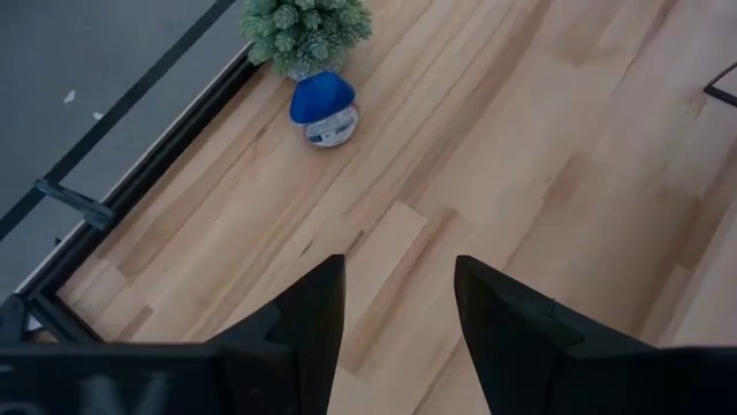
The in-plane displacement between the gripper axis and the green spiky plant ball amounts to 82 mm to the left and 98 mm up.
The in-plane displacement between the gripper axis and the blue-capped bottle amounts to 58 mm to the left and 23 mm up.
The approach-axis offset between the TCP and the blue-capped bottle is 287 mm.
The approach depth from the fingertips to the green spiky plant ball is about 329 mm.
